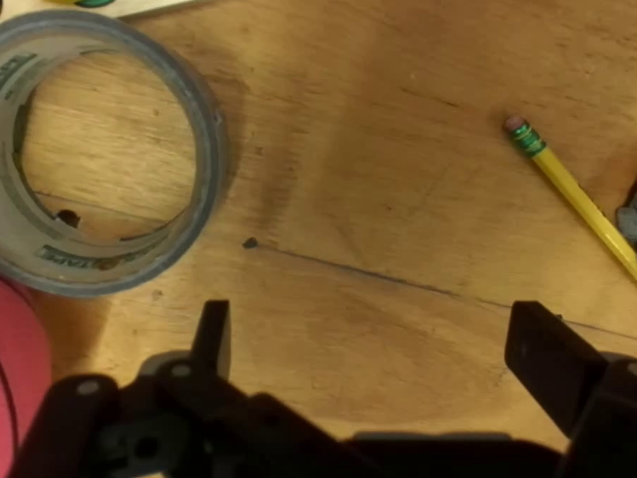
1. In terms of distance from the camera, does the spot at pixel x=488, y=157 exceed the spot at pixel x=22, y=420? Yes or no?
yes
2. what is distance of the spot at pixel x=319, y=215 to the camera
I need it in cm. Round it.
Around 22 cm.
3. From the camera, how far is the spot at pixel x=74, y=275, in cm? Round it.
It's about 17 cm away.
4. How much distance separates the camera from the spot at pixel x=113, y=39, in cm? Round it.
About 15 cm.
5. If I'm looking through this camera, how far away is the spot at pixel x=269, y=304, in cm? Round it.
Approximately 23 cm.
